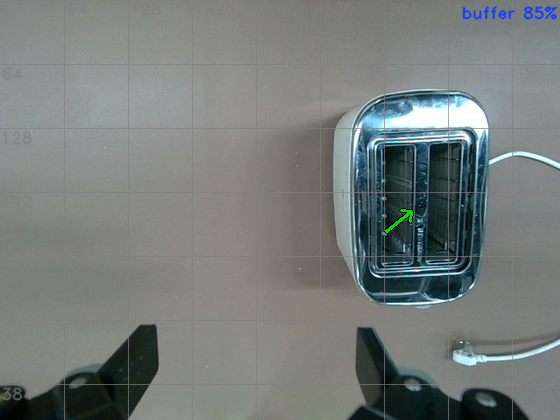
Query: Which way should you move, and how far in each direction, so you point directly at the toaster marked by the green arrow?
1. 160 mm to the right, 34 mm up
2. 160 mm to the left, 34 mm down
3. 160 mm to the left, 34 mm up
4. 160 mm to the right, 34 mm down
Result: 1
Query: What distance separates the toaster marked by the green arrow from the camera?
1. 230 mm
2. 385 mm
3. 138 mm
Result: 2
